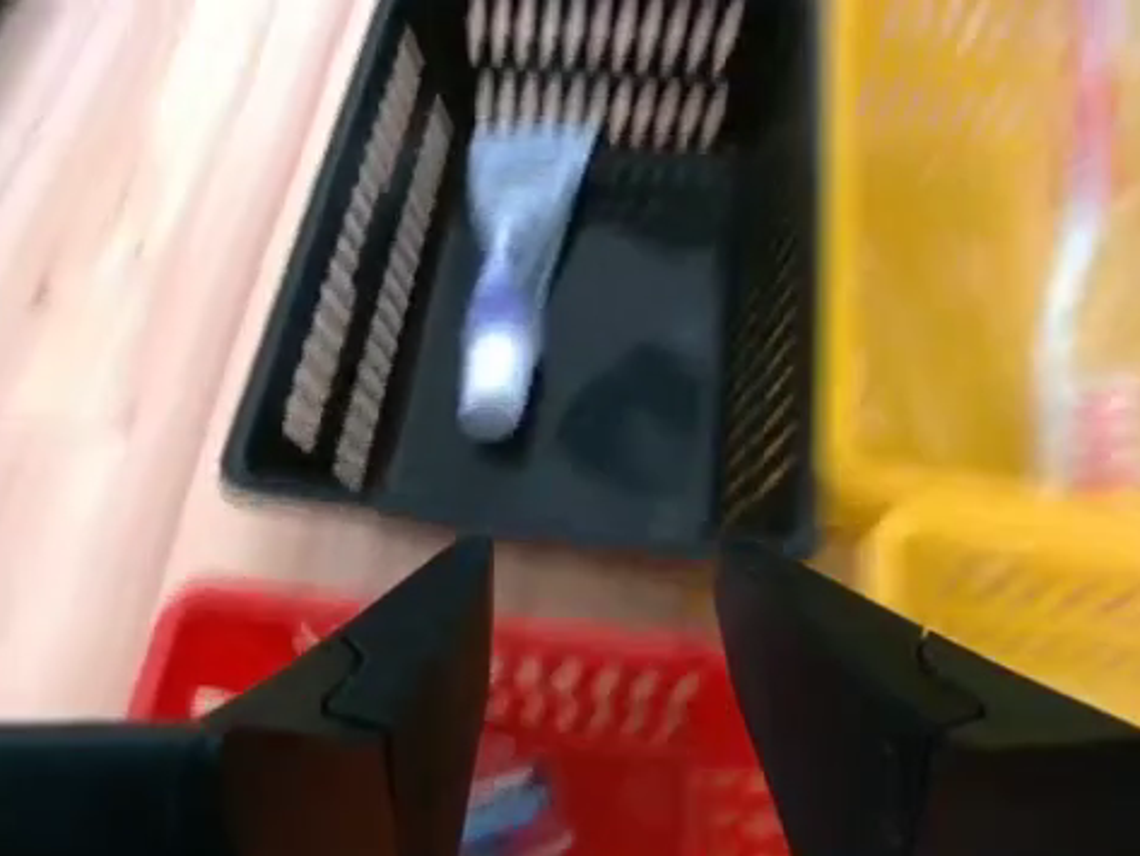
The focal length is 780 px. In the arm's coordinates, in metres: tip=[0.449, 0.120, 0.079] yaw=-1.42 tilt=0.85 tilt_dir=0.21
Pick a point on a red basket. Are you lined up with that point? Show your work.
Red basket: pixel (610, 700)
Going straight down, the gripper lands at: (611, 629)
Offset right in the picture: about 0.000 m
Offset up in the picture: about -0.008 m
Picture right, in the arm's axes = (cos(yaw), sin(yaw)) = (cos(-1.42), sin(-1.42)) = (0.150, -0.989)
Picture up, in the arm's axes = (-sin(yaw), cos(yaw)) = (0.989, 0.150)
Move = offset right * picture right + offset up * picture up = 0.000 * (0.150, -0.989) + (-0.008) * (0.989, 0.150) = (-0.008, -0.001) m
Goal = tip + move = (0.449, 0.120) + (-0.008, -0.001) = (0.441, 0.119) m
Length of the move = sqrt((-0.008)^2 + (-0.001)^2) = 0.008 m
Lined up (within 0.02 m)? 0.008 < 0.02, so yes
